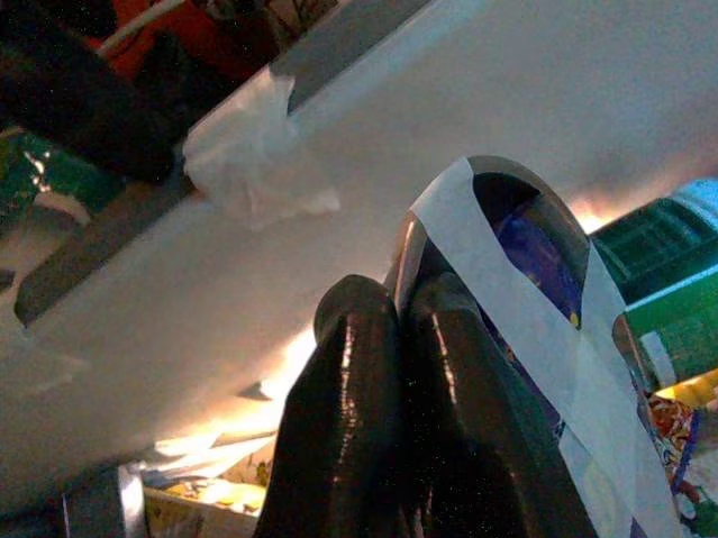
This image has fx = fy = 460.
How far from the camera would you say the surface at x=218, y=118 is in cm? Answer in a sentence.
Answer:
The surface at x=218, y=118 appears at a camera distance of 14.8 cm.
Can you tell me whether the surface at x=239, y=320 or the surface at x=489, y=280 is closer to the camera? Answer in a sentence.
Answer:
The nearer to the camera, of the surface at x=239, y=320 and the surface at x=489, y=280, is the surface at x=489, y=280.
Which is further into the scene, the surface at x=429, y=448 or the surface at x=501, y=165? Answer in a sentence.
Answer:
From the camera's viewpoint, the farther of the surface at x=429, y=448 and the surface at x=501, y=165 is the surface at x=501, y=165.
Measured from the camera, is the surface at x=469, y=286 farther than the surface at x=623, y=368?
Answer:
No.
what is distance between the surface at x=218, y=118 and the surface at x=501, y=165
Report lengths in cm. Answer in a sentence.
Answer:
The surface at x=501, y=165 lies at a distance from the surface at x=218, y=118 of about 9.2 cm.
